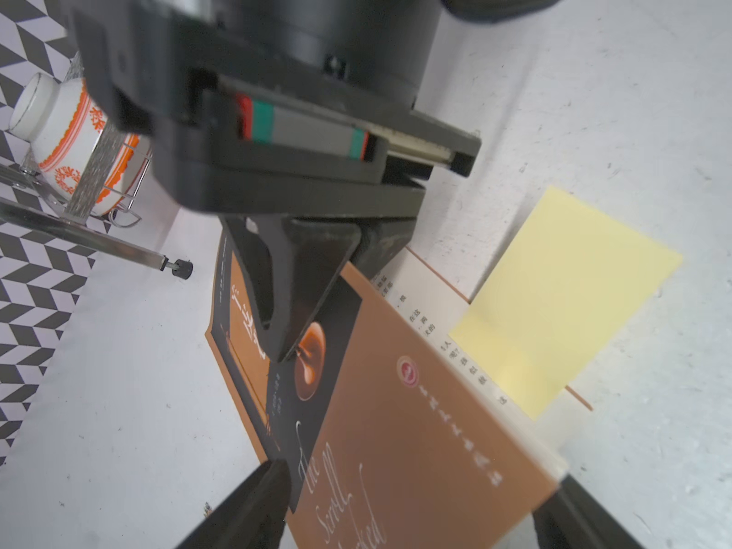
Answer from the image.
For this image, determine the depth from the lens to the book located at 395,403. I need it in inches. About 3.6 inches.
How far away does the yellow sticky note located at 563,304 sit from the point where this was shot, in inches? About 5.2 inches.
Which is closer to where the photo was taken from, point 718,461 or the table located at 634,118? Point 718,461.
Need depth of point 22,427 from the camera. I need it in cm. About 43.0 centimetres.
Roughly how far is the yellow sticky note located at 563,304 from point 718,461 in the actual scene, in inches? About 2.7 inches.
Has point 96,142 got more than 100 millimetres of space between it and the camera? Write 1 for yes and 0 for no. 1
